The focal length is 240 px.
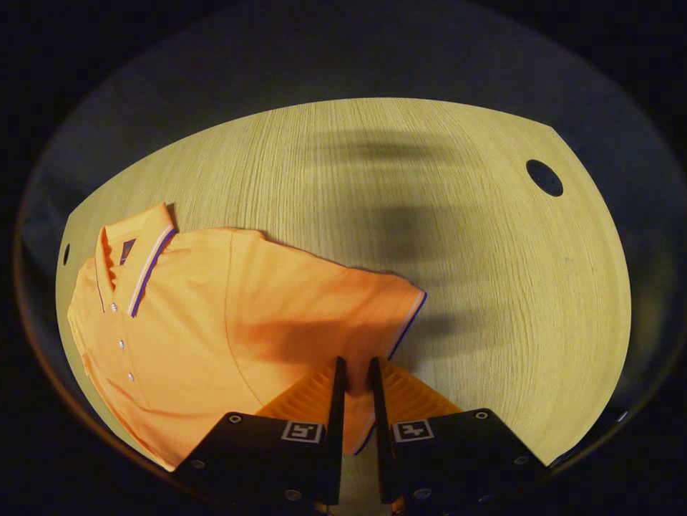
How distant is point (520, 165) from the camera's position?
16.6 centimetres

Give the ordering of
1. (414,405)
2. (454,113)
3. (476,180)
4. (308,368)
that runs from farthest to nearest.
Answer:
1. (454,113)
2. (476,180)
3. (308,368)
4. (414,405)

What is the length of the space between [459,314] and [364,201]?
11.2 centimetres

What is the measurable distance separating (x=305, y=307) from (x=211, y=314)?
74 mm

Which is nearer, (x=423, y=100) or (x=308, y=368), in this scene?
(x=308, y=368)

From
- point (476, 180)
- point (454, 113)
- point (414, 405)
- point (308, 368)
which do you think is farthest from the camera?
point (454, 113)

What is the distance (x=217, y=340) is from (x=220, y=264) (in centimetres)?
6.3

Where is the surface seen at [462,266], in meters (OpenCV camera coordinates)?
(0.082, 0.006, 0.144)

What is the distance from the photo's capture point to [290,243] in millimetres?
158

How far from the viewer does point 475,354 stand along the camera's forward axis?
0.125 metres

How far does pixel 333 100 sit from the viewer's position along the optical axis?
20.7 cm

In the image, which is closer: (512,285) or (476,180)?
(512,285)

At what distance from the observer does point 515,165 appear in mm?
167

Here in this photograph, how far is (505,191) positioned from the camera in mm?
159

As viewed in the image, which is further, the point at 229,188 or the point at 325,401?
the point at 229,188

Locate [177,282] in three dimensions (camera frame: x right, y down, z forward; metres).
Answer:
(-0.134, 0.021, 0.149)

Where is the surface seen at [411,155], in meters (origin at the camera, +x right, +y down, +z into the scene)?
(0.058, -0.102, 0.175)

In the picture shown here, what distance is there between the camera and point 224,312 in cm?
14.6

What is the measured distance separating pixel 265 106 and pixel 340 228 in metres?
0.216

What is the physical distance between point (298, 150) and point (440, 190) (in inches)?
5.10

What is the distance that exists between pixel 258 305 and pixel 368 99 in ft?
0.865

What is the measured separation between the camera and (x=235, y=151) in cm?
19.3

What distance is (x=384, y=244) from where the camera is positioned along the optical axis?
153mm
